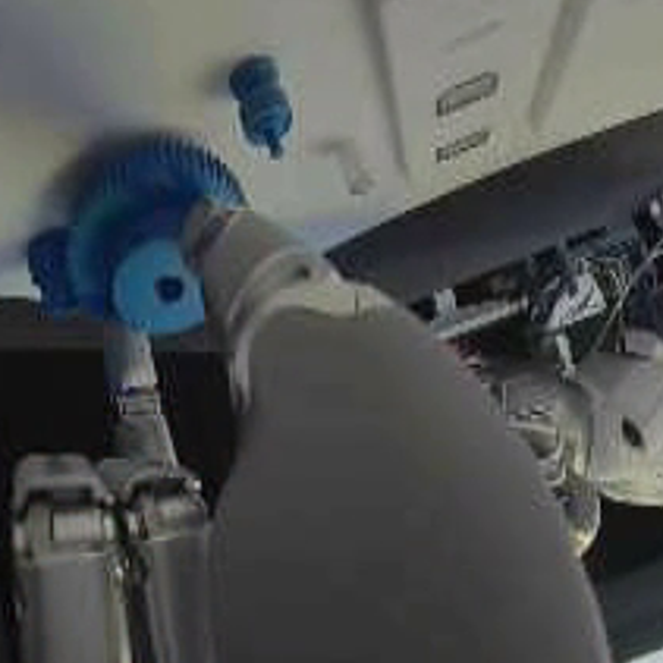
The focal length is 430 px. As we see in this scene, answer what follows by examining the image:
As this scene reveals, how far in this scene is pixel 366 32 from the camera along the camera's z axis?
0.110 m

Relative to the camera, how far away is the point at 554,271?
4.319ft

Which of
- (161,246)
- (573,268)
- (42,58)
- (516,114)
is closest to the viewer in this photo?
(42,58)

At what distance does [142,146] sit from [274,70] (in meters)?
0.041

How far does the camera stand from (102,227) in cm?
11.4

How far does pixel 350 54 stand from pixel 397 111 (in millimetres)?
32

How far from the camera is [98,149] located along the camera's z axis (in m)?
0.104

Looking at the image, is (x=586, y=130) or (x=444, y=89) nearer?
(x=444, y=89)

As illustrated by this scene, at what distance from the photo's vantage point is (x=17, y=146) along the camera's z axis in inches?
3.39

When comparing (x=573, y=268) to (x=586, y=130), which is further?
(x=573, y=268)

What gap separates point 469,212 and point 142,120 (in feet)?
0.821

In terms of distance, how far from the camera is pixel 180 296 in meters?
0.130

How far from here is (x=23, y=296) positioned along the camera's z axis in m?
0.149

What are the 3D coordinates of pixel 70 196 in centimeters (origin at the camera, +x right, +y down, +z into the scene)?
(-7.9, -3.6, 11.4)

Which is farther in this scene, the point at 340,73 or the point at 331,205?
the point at 331,205

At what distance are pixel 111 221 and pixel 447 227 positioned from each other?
0.855 ft

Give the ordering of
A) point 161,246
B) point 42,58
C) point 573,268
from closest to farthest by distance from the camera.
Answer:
point 42,58 → point 161,246 → point 573,268

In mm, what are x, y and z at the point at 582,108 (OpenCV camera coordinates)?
(124, -88, 185)

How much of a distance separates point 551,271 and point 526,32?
4.584ft

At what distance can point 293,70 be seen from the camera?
0.373ft

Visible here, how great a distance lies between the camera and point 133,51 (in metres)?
0.083

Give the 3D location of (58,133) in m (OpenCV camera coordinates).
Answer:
(-0.067, -0.043, 0.091)

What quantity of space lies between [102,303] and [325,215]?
12.1cm
